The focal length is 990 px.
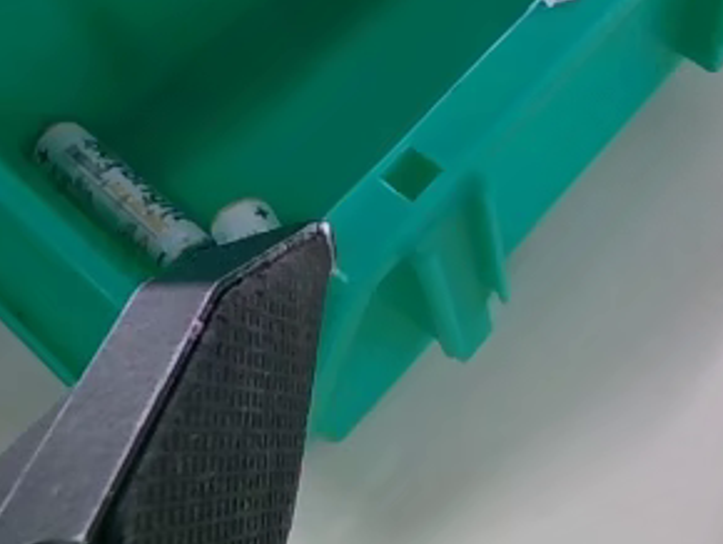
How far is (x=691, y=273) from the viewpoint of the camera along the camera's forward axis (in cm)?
21.3

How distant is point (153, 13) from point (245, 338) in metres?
0.181

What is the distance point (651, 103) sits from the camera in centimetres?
23.0

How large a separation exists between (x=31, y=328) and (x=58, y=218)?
0.021 meters

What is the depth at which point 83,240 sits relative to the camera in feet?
0.612

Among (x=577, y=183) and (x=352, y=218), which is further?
(x=577, y=183)

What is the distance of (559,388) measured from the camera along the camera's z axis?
0.207 m

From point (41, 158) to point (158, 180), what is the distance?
0.027m

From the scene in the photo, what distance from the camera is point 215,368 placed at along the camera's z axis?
0.075 m

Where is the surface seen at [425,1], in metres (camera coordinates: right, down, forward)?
(0.016, -0.069, 0.247)

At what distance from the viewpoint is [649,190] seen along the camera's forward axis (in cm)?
22.2

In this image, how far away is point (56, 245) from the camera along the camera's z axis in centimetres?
18.7

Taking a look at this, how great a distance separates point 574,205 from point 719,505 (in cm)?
7.3

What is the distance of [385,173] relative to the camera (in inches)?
6.33

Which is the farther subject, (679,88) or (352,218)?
(679,88)

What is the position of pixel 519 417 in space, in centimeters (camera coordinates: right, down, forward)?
(3.3, 3.0, 20.6)

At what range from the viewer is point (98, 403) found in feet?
0.233

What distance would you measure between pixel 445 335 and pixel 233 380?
12.4 centimetres

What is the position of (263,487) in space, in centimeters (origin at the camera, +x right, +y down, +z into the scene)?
(-0.7, 1.7, 8.1)

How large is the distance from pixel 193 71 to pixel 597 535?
0.483ft
